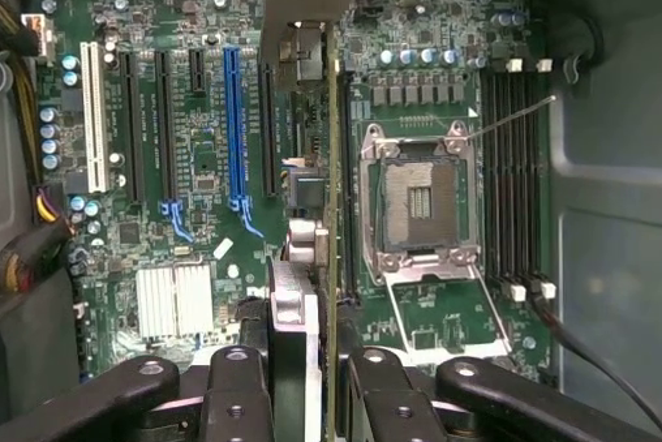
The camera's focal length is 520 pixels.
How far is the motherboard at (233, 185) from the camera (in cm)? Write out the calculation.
Actual size ≈ 30.9 cm
Edges: (61, 200), (545, 159)
Size in the image = √((545 − 61)² + (200 − 159)²) = 486 px
Depth = focal length × actual size ÷ size in the image = 520 × 30.9 ÷ 486 = 33.1 cm
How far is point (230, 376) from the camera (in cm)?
9.9
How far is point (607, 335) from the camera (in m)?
0.299
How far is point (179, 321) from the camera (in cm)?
31.0
